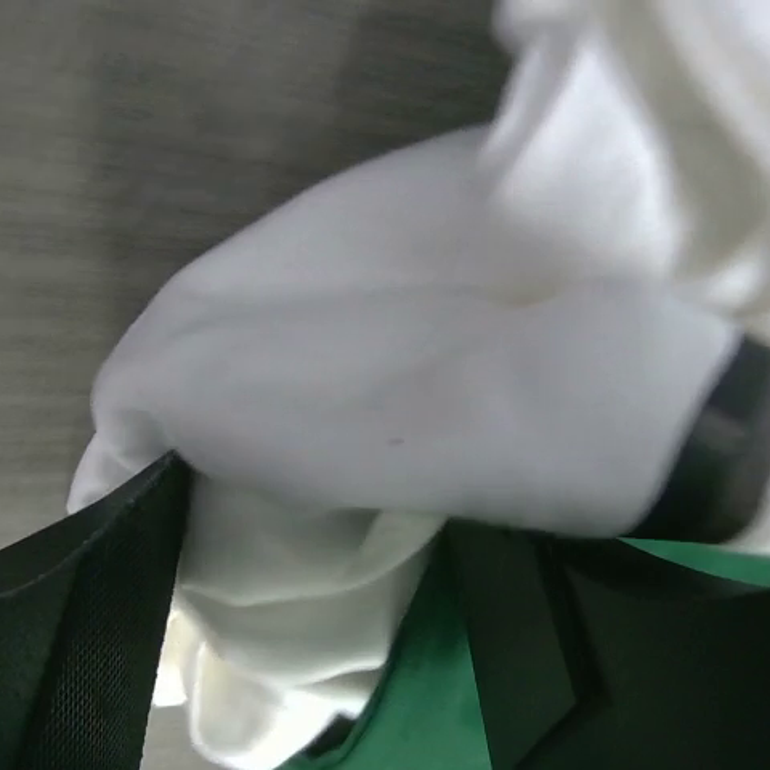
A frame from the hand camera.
Operator: For alignment with the white t-shirt at (430,387), is a left correction of the hand required?
Robot: no
